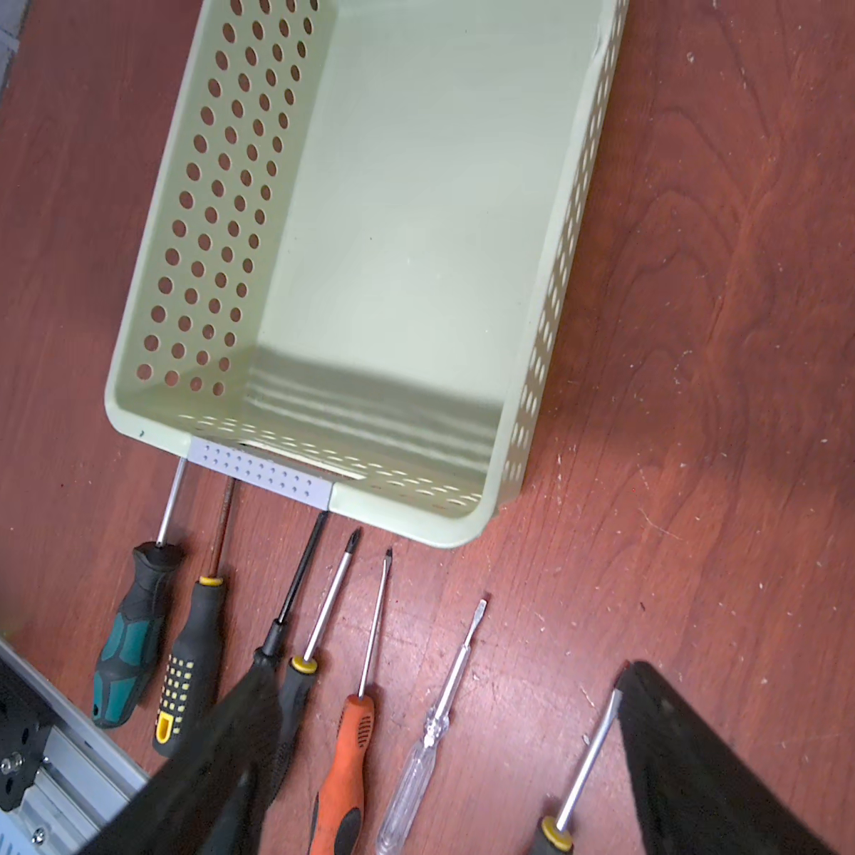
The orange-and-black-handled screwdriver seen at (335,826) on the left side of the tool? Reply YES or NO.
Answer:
YES.
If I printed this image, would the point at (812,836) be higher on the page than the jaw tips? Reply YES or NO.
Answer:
NO.
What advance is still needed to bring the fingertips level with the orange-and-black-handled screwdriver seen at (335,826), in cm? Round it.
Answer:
I'd say 7 centimetres.
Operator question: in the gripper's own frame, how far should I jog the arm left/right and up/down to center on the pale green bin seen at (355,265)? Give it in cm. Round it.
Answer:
The alignment correction needed for the pale green bin seen at (355,265) in gripper coordinates is 7 centimetres left and 4 centimetres up.
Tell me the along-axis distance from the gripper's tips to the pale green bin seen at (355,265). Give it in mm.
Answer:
239 millimetres in the pointing direction.
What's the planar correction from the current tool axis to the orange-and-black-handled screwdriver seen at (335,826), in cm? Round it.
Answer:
The gripper should go 6 centimetres left and 19 centimetres down.
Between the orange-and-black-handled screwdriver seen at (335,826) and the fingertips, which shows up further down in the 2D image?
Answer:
In the 2D image, the orange-and-black-handled screwdriver seen at (335,826) appears further down.
